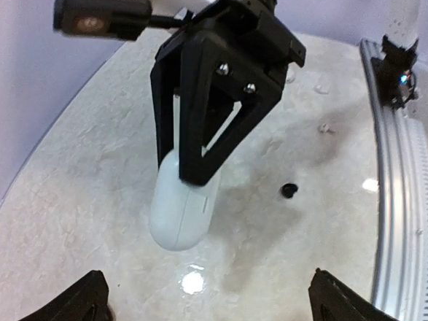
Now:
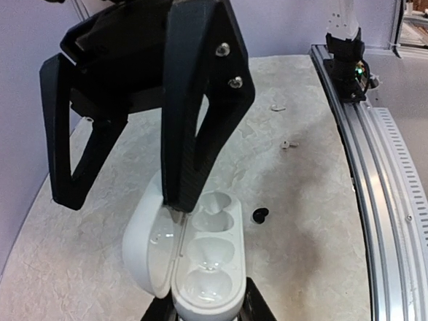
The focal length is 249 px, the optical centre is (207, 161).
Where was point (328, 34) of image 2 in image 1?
[385, 37]
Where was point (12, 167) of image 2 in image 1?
[35, 89]
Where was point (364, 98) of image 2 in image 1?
[403, 106]
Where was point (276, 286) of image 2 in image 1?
[291, 263]
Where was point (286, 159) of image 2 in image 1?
[321, 142]
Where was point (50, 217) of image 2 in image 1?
[67, 146]
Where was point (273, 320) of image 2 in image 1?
on the gripper
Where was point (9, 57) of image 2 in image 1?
out of view
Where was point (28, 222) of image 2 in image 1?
[41, 148]
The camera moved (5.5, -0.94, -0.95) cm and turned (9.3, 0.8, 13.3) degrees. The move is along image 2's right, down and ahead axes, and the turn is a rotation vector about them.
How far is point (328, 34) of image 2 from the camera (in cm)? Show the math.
Same point in image 1: (385, 37)
Lens distortion: too large to triangulate
Depth by eye ≈ 45.8 cm
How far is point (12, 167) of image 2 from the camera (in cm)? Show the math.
Same point in image 1: (35, 89)
Lens distortion: too large to triangulate
Depth by eye ≈ 48.0 cm
